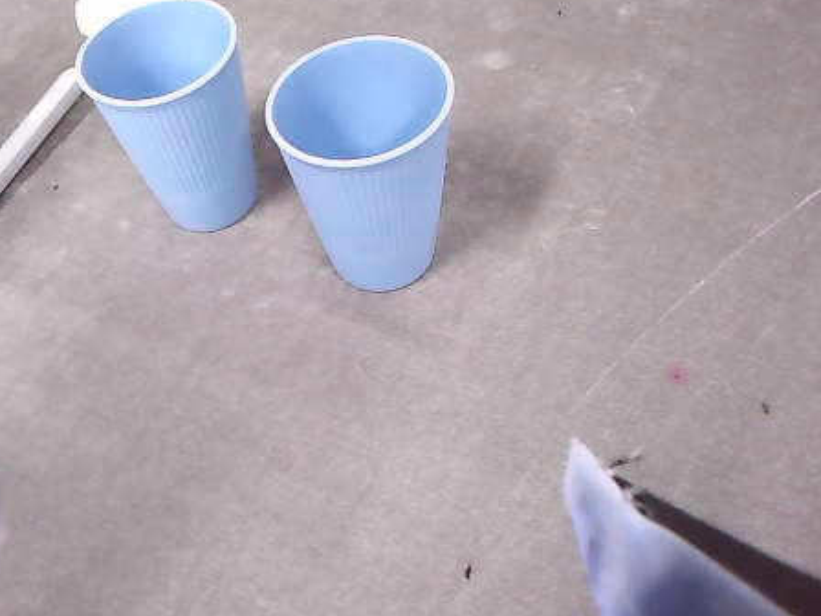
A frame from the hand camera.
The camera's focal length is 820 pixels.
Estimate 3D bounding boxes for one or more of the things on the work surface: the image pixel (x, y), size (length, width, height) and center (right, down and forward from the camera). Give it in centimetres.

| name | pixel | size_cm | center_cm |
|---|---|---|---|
| blue plastic cup | [360, 125] | [7.9, 7.8, 10.5] | [-2.0, -6.2, 40.5] |

